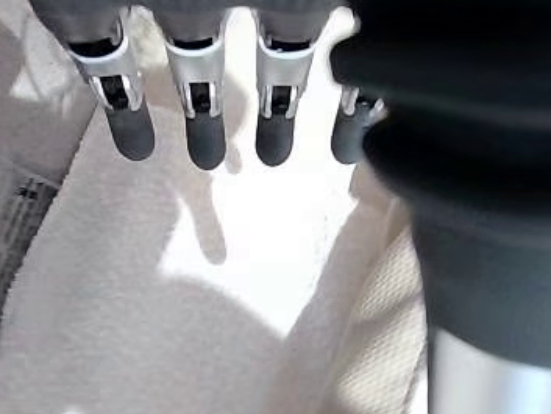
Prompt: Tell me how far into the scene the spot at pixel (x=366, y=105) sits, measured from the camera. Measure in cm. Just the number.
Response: 16.1

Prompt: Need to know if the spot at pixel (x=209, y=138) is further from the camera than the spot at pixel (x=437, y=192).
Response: yes

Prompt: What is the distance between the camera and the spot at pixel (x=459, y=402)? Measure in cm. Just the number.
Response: 7.9

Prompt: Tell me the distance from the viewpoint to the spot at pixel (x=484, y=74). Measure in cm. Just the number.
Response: 5.5

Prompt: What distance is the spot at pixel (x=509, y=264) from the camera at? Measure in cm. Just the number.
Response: 6.6

